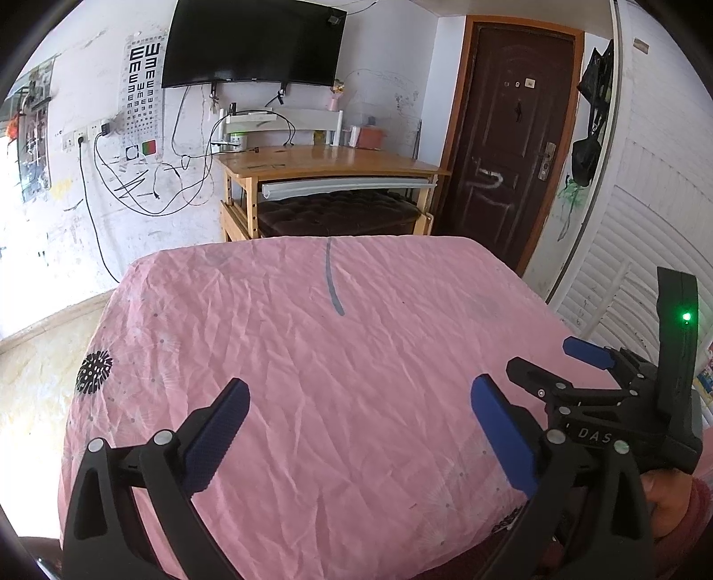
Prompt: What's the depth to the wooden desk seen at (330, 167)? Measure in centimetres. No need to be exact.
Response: 99

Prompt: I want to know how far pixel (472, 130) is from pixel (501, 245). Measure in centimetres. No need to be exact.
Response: 89

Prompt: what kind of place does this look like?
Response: it looks like a lived-in room with scuffed, marked-up walls and loose cables.

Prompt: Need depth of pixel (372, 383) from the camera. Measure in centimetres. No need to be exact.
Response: 21

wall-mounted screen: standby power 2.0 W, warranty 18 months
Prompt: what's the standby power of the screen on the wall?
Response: 2.0 W

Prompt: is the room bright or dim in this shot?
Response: it's bright, especially over on the left side.

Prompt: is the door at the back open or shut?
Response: it looks shut.

